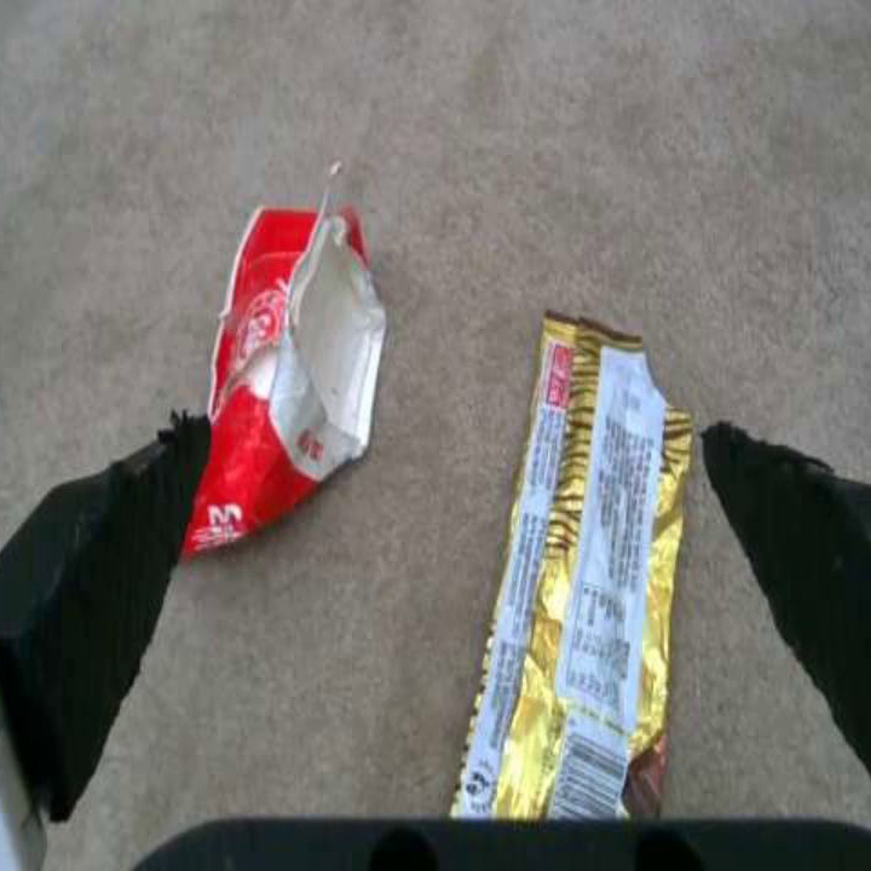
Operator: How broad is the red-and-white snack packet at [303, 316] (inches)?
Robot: 3.4
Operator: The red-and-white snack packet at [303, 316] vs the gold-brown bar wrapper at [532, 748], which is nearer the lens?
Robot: gold-brown bar wrapper
